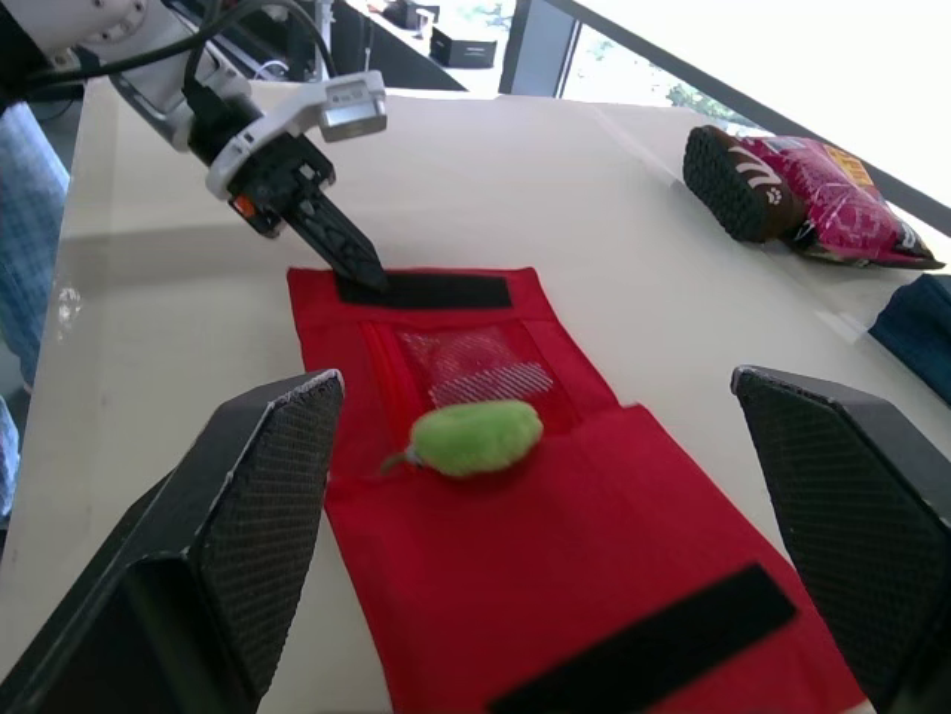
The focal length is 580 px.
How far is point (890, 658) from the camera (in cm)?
6.5
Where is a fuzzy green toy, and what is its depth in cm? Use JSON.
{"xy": [464, 439], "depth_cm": 28.1}
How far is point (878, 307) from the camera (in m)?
0.538
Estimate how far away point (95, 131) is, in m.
0.494
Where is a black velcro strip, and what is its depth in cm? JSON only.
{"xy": [413, 290], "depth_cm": 40.0}
